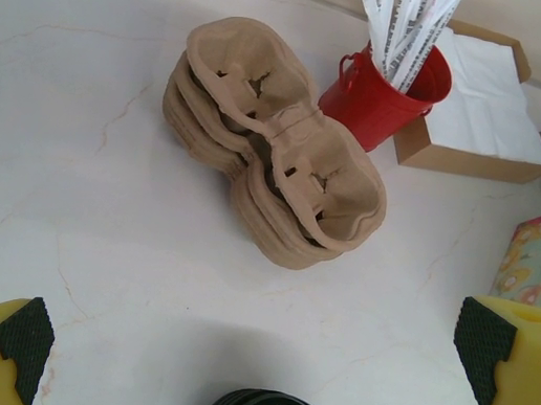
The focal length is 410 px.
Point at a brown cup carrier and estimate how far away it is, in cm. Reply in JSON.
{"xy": [300, 194], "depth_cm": 30.8}
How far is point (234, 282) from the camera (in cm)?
38.0
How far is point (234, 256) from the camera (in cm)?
38.9
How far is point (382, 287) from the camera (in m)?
0.425
